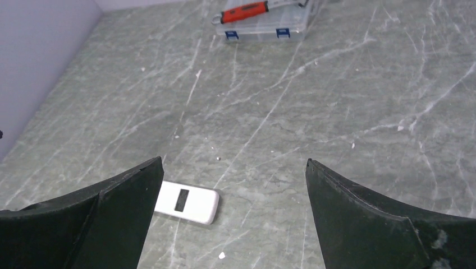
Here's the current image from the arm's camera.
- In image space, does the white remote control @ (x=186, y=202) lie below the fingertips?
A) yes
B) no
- A
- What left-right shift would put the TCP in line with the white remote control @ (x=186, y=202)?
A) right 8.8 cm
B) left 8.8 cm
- B
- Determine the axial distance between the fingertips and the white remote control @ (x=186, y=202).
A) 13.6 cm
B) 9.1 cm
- B
